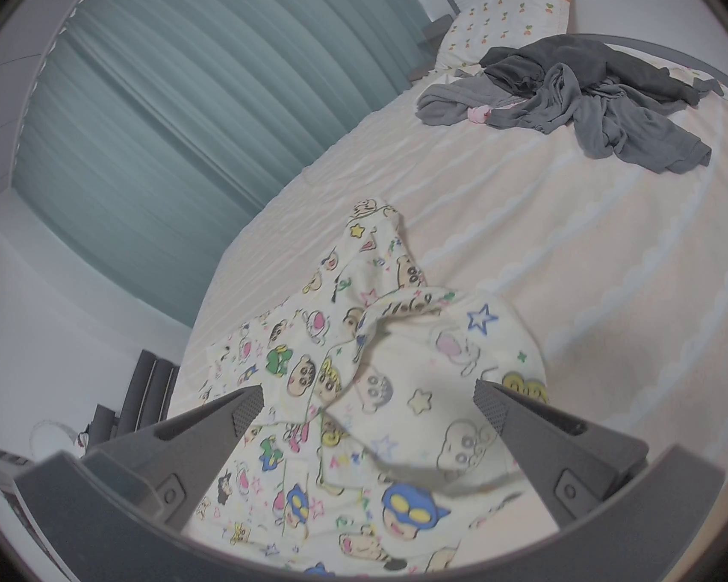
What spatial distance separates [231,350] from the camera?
45.0 centimetres

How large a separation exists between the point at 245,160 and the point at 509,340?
158.7 centimetres

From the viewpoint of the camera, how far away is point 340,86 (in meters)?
0.990

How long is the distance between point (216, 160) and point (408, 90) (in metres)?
1.214

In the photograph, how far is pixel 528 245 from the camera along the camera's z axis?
18.0cm

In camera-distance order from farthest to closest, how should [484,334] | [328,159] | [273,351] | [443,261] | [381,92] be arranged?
1. [381,92]
2. [328,159]
3. [273,351]
4. [443,261]
5. [484,334]

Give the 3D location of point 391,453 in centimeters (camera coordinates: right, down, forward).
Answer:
(2.4, 13.9, 16.4)

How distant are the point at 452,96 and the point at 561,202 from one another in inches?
14.66

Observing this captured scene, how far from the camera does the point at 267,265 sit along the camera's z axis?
58.1 cm

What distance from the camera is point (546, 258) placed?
164 millimetres

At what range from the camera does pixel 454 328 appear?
18.9 cm

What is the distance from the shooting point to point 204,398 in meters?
0.421

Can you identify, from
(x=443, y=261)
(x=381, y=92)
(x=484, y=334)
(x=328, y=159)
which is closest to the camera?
(x=484, y=334)

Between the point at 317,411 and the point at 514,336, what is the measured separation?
21.2 centimetres

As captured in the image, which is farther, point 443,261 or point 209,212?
point 209,212

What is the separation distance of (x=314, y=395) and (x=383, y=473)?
0.112m

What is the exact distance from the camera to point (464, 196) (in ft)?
0.861

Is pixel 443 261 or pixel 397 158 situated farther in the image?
pixel 397 158

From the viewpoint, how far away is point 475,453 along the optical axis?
0.425 feet

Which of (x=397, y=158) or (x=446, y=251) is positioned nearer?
(x=446, y=251)

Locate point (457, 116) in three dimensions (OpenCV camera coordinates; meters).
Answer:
(0.204, -0.373, 0.374)

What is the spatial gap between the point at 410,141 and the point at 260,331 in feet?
1.769

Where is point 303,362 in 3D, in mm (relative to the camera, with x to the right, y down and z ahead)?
(-82, 97, 288)
